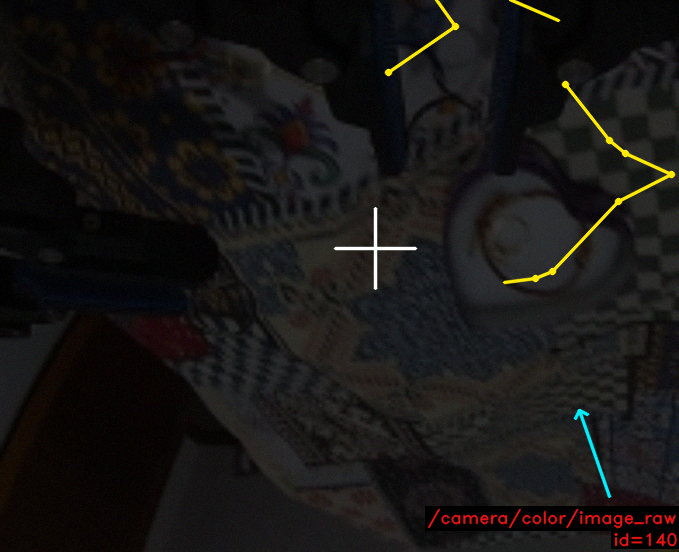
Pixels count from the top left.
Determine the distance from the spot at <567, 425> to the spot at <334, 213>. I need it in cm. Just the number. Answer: 37.3
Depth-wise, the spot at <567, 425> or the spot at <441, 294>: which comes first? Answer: spot at <441, 294>
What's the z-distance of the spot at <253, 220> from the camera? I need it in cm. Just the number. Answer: 25.0
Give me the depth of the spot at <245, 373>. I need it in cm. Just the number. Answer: 40.3
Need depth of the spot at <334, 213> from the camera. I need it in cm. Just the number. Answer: 22.6
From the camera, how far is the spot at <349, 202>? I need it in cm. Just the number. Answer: 22.1
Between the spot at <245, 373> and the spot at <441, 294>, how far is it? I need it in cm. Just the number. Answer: 20.4
